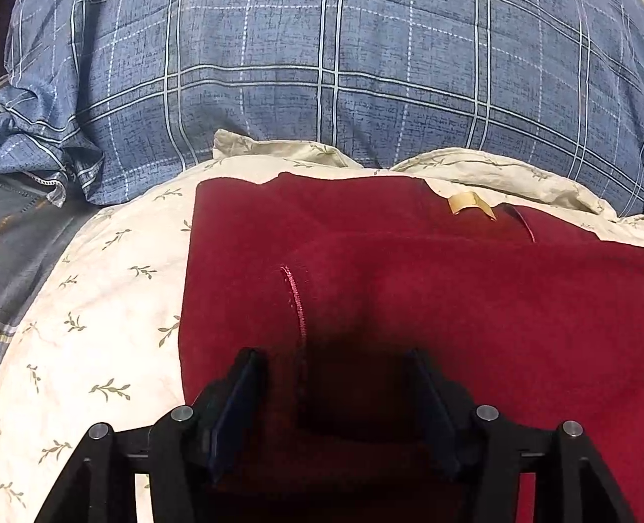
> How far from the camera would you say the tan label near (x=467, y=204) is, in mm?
Approximately 227 millimeters.
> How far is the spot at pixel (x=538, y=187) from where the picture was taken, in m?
0.266 meters, roughly.
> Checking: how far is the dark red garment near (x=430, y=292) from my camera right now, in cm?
12.6 centimeters or so.
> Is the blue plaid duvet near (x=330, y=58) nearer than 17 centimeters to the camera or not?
Nope.
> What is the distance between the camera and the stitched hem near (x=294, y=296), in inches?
The depth is 4.3 inches.
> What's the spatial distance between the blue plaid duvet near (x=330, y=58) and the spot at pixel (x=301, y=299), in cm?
Roughly 22.5 centimeters.
